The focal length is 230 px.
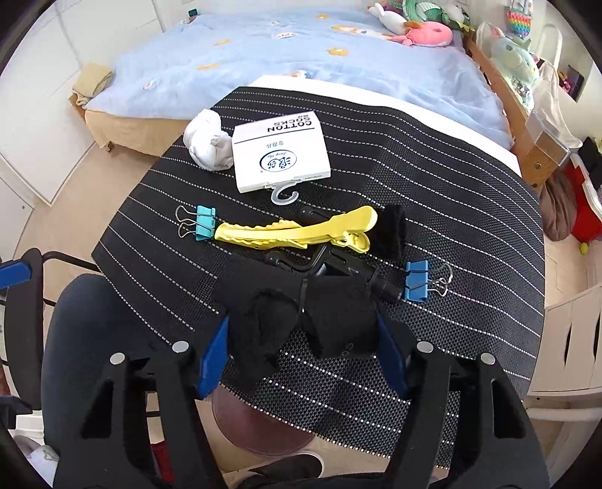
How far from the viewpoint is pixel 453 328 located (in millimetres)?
123

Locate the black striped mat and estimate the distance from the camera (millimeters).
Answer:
[433,196], 168 millimeters

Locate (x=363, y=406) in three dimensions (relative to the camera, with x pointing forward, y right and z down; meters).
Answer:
(0.110, 0.037, 0.097)

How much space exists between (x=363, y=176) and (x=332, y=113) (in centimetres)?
10.0

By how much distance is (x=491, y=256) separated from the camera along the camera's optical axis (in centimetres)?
14.0

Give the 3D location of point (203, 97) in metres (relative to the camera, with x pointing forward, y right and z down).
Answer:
(0.426, -0.228, -0.342)

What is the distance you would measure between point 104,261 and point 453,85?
2.374 feet

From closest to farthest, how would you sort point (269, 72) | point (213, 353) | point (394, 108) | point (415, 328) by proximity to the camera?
1. point (213, 353)
2. point (415, 328)
3. point (394, 108)
4. point (269, 72)

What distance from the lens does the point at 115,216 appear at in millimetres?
193

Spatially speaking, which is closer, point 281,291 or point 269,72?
point 281,291

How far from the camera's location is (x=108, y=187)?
0.91 metres

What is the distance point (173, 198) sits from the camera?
189 millimetres

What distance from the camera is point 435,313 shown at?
0.13 meters

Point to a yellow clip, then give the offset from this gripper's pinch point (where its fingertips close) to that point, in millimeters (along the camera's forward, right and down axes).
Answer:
(297,231), offset (14, -3, -44)

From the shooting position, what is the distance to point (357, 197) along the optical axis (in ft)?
0.56

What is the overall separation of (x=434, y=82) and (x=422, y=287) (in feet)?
1.81

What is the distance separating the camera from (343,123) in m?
0.21

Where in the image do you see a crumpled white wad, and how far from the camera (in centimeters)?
[207,145], 17.2 centimeters

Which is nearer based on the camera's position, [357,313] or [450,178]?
[357,313]

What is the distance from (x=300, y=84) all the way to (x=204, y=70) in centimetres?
41.4
